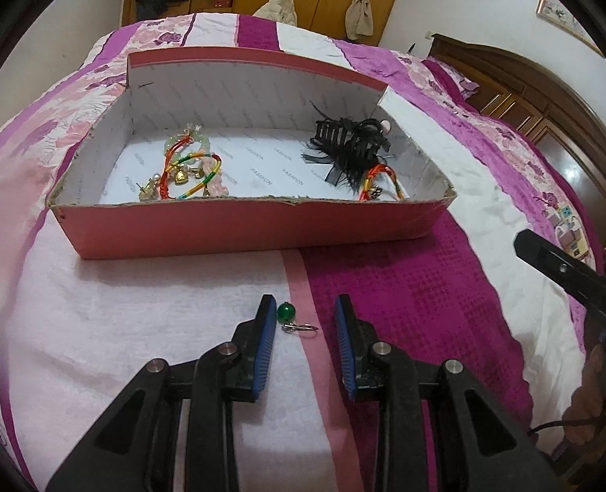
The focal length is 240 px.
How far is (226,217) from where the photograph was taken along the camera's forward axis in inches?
4.20

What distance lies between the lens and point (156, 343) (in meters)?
0.093

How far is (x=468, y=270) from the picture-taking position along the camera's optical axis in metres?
0.179

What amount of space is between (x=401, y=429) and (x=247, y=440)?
2.84 inches

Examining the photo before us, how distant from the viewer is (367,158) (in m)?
0.200

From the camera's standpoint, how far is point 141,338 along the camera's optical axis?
9.2 cm

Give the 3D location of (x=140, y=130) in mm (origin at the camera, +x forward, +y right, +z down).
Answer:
(187, -168, -119)

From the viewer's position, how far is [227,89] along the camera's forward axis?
0.189 meters

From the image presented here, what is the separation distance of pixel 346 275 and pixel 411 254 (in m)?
0.064

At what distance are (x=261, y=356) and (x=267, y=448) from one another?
4.9cm

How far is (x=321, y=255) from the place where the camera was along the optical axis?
15.2cm

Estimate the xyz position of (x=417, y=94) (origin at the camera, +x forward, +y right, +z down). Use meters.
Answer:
(0.747, 0.456, -0.603)

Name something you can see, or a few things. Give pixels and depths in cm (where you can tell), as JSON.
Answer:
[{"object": "green bead", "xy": [287, 311], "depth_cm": 11.9}, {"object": "red bracelet", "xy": [381, 181]}, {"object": "black hair clip", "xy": [347, 142], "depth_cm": 20.7}, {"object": "red box", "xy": [248, 224], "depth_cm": 11.6}, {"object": "wooden headboard", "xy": [524, 95]}]

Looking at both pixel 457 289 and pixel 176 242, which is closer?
pixel 176 242

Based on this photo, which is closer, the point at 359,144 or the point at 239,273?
the point at 239,273

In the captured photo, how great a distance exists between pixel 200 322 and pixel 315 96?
0.756 ft

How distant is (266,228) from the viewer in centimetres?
12.2

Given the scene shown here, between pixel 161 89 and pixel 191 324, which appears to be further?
pixel 161 89
